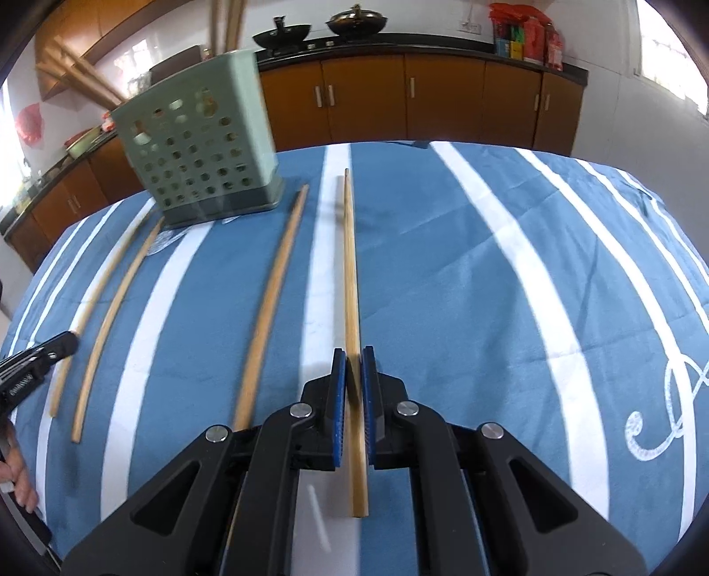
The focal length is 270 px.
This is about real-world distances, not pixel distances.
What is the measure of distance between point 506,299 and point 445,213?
0.291ft

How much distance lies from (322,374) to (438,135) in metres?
1.43

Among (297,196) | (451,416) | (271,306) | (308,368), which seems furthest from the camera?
(297,196)

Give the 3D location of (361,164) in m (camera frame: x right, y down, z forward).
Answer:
(0.008, -0.131, 0.270)

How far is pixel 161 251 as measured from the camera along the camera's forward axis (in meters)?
0.21

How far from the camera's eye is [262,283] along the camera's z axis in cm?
17.0

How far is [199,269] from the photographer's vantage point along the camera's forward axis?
187 millimetres

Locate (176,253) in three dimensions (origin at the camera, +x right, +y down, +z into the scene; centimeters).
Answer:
(-15.8, -3.1, 20.4)

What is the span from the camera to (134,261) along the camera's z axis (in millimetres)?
202

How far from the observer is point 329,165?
27.4 centimetres

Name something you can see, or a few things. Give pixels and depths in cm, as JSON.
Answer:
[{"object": "table", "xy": [531, 289], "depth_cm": 14.6}]

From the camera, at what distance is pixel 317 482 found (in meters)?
0.09

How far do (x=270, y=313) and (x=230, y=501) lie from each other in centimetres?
11.2

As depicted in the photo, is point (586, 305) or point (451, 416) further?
point (586, 305)

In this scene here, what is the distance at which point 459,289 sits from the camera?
6.01 inches

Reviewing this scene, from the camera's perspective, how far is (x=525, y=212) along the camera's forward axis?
0.657 ft

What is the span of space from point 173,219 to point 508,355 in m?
0.30

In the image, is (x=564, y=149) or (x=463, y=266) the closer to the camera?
(x=463, y=266)
